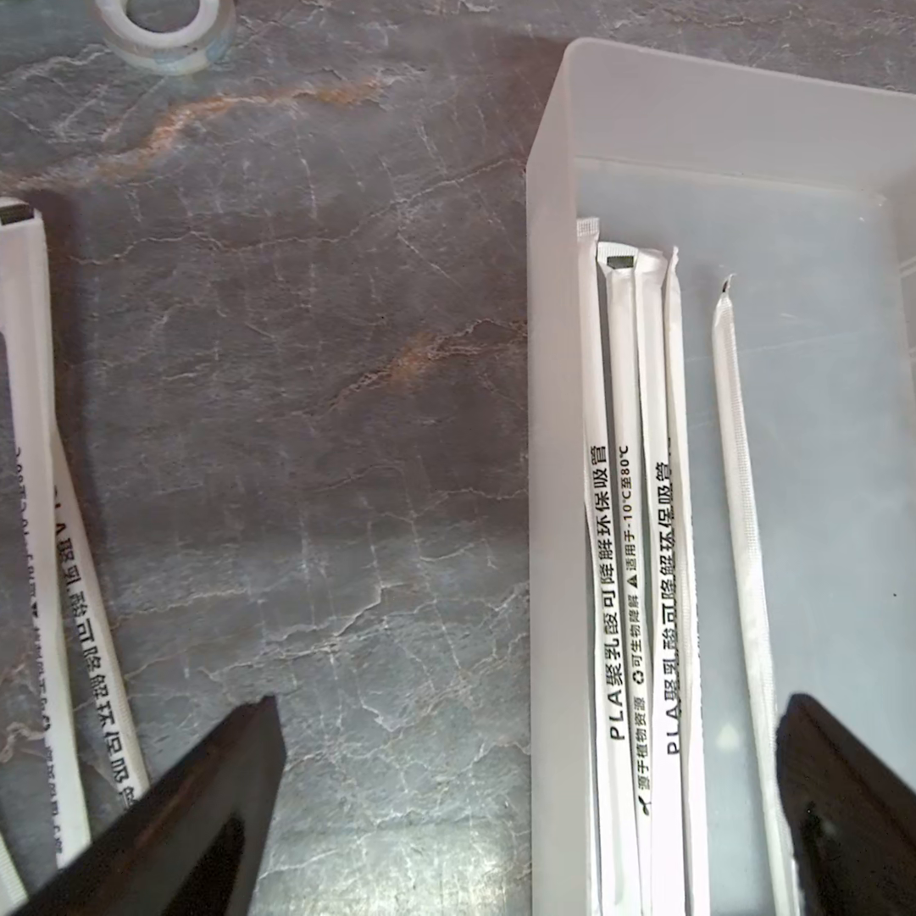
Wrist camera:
Is the translucent storage box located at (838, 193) still farther away than 410 mm along the line the tool tip is pointing?
no
need to line up on the translucent storage box, how much each way
Tell me briefly.
139 mm right and 52 mm up.
